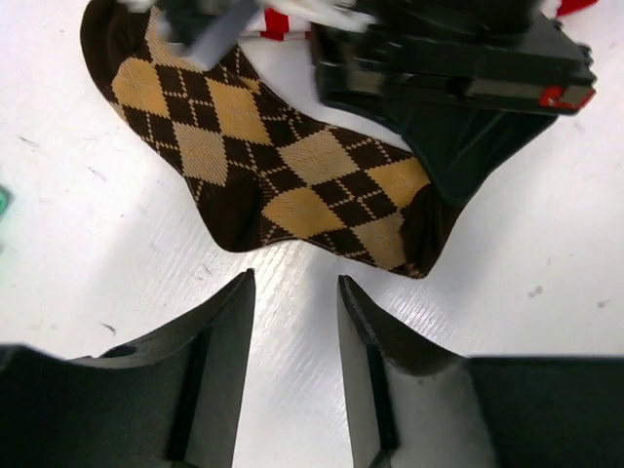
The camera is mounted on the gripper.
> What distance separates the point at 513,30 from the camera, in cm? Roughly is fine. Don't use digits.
thirteen centimetres
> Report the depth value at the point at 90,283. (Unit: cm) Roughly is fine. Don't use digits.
twenty-six centimetres
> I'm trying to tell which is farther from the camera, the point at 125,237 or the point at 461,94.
the point at 125,237
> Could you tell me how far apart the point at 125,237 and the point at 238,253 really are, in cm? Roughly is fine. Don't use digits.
eight centimetres
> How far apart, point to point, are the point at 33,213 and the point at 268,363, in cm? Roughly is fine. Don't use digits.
twenty centimetres
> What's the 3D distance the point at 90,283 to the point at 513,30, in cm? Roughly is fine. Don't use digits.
twenty-eight centimetres
